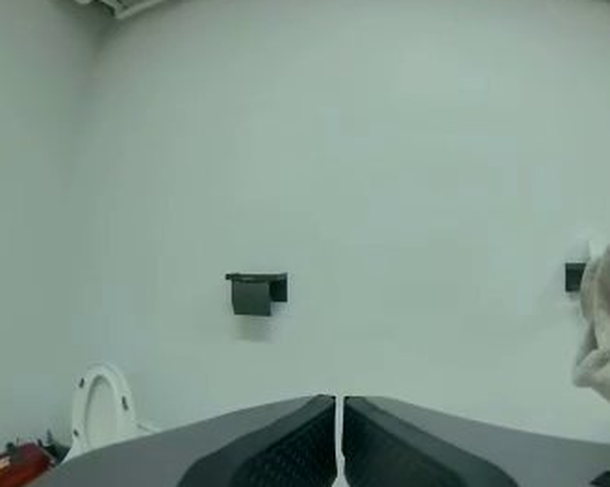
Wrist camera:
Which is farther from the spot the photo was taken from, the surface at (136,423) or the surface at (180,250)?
the surface at (180,250)
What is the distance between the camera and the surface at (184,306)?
111.9cm
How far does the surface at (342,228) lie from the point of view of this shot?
97.8cm
